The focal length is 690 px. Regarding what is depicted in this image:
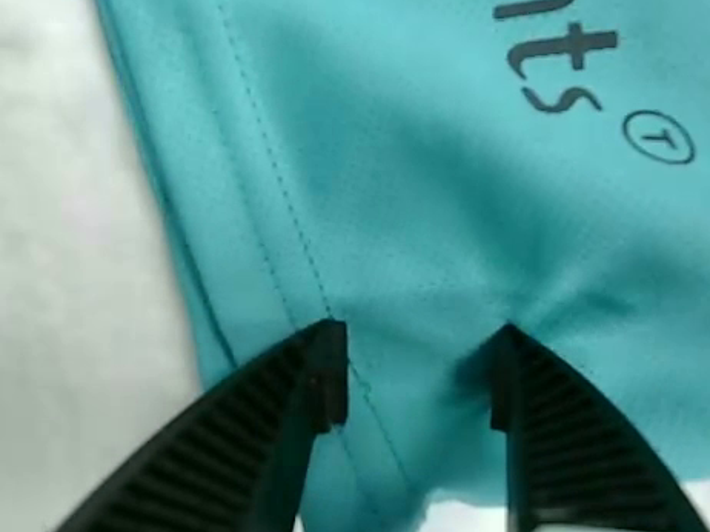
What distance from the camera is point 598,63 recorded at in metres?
0.138

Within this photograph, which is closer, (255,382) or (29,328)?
(255,382)

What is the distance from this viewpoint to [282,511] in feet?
0.343

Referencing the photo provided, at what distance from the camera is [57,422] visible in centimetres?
15.6

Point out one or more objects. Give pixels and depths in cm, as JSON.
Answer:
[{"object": "teal shirt", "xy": [504, 183], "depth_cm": 13.5}]

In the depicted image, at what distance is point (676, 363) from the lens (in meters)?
0.140

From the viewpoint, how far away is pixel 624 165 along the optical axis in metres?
0.135

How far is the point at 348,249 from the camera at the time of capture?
0.142 meters

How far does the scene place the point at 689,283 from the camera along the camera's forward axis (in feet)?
0.445

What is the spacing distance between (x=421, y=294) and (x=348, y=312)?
0.016 meters

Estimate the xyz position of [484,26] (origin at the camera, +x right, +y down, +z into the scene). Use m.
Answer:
(0.026, -0.049, 0.139)

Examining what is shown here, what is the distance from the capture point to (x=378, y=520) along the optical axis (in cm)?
14.6

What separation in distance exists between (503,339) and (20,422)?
10.6cm

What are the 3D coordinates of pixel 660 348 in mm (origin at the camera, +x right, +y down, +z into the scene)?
(62, 17, 140)

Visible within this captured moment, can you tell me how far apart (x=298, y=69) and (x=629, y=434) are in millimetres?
91

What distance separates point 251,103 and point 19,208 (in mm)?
55
